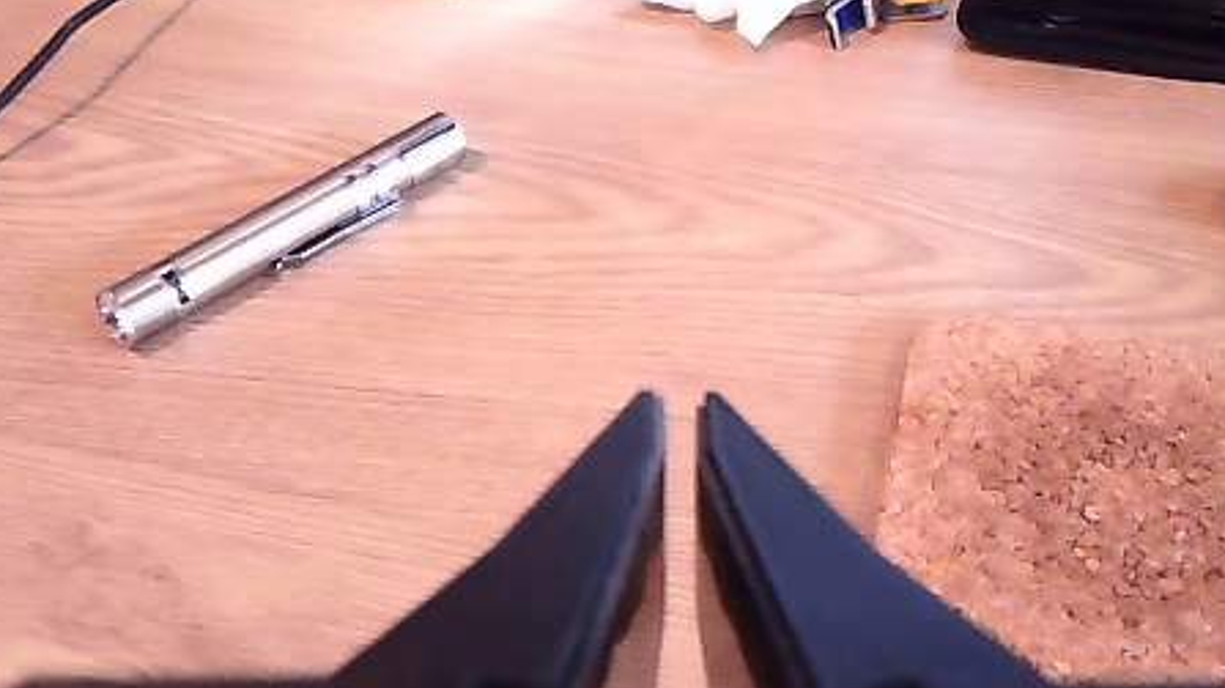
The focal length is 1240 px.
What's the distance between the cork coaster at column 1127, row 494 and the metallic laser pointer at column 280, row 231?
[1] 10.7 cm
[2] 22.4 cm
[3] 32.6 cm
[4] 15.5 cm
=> 2
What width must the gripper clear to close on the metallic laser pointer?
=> 1.9 cm
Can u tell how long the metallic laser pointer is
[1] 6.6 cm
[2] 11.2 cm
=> 2
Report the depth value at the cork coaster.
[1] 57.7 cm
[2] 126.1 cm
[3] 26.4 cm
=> 3
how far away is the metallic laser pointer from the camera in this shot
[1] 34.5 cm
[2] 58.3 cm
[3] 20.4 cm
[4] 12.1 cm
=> 1
